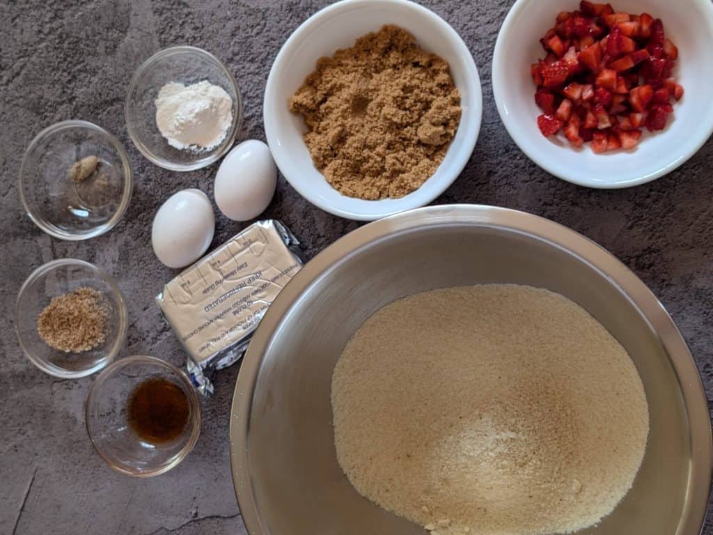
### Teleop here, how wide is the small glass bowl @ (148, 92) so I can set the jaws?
0.085 m

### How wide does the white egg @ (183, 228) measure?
0.042 m

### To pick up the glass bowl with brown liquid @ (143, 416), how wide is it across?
0.084 m

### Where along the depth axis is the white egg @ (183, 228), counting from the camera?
0.629 m

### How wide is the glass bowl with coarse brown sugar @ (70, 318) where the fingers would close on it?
0.083 m

